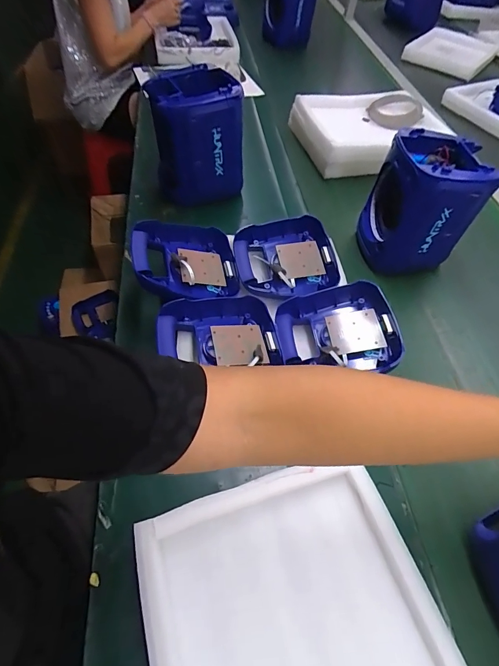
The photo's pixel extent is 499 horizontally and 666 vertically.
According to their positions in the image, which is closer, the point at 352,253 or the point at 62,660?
the point at 62,660

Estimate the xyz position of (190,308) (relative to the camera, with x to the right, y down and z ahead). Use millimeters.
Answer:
(-92, -38, 580)

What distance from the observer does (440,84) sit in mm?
1565

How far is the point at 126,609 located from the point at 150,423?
30.3 centimetres

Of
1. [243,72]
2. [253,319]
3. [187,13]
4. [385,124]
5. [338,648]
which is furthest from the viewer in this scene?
[187,13]

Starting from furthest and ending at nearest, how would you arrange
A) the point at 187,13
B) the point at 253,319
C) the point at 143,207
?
the point at 187,13, the point at 143,207, the point at 253,319

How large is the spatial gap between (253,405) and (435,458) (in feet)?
0.517

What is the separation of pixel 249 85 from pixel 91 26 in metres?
0.566

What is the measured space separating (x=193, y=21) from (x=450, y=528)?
1.801m

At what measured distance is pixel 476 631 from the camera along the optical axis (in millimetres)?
436

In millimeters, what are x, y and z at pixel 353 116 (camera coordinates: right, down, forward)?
(296, -618, 1063)

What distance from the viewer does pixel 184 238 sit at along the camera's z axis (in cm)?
67.8

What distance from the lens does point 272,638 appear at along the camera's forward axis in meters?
0.406

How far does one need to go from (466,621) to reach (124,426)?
47.8cm

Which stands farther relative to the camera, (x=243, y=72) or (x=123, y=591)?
(x=243, y=72)

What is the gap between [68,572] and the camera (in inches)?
19.19

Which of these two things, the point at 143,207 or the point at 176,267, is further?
the point at 143,207

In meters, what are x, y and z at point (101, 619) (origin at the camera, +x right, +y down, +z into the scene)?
(-0.161, 0.311, 0.405)

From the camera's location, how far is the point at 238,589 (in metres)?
0.427

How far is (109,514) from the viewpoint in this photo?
1.526 ft

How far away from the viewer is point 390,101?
3.484ft

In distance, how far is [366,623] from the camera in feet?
1.323

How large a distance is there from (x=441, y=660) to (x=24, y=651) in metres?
0.453
